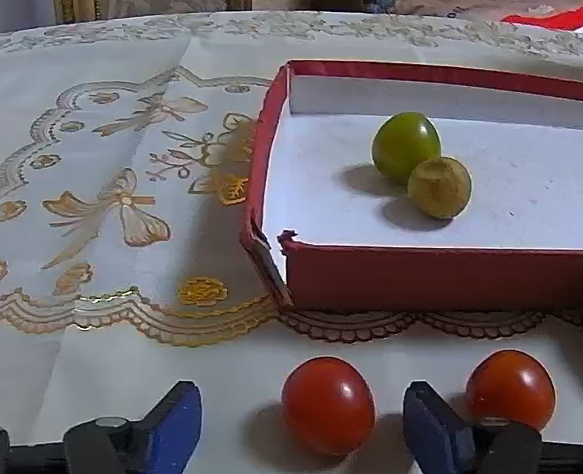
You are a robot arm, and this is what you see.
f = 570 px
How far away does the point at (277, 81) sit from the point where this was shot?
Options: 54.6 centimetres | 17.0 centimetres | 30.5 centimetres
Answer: 30.5 centimetres
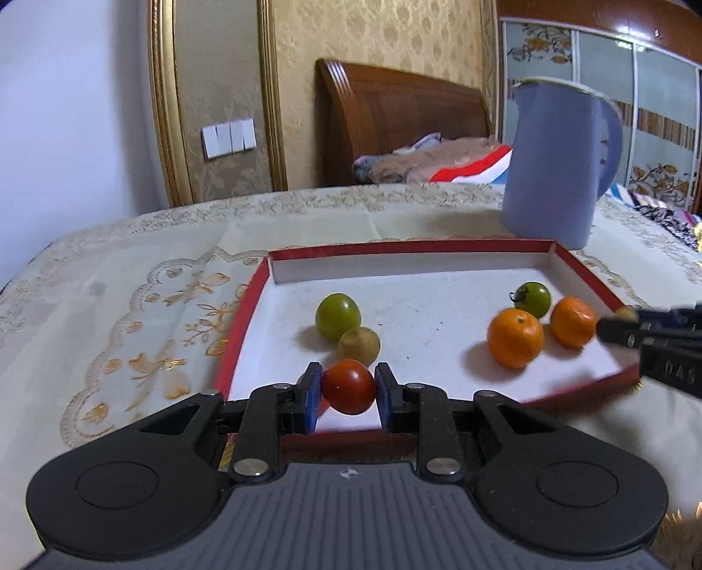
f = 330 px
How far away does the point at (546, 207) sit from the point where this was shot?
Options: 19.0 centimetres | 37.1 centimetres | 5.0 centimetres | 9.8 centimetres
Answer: 37.1 centimetres
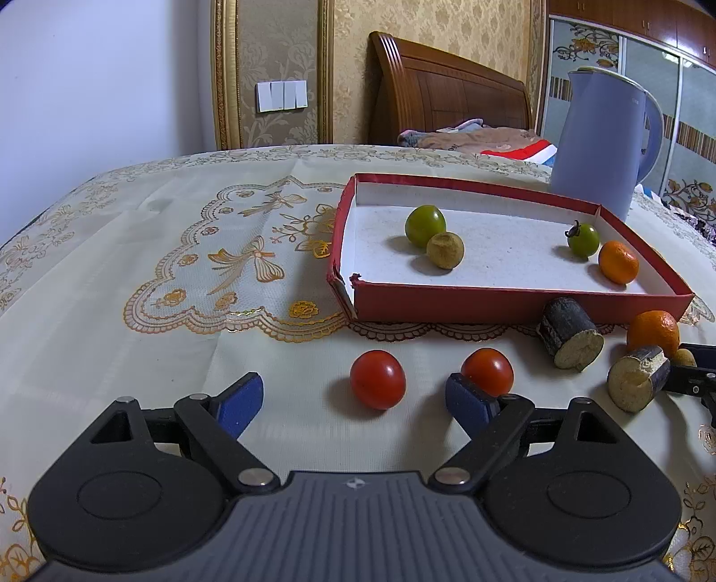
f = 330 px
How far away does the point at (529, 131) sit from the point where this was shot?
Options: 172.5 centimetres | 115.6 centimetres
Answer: 172.5 centimetres
